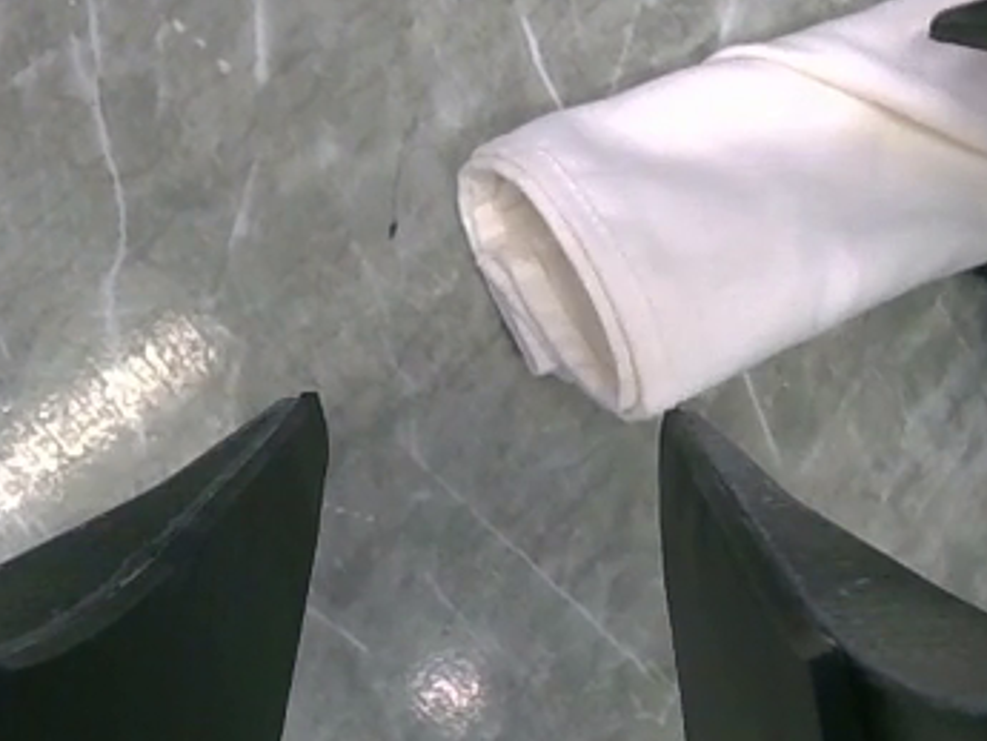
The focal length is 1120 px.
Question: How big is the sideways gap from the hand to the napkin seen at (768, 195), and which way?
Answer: 67 millimeters to the right

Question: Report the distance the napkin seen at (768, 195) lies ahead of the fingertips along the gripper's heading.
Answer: about 133 millimeters

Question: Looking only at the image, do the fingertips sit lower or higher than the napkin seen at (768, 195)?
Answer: lower

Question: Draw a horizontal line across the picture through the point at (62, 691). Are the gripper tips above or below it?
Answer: above

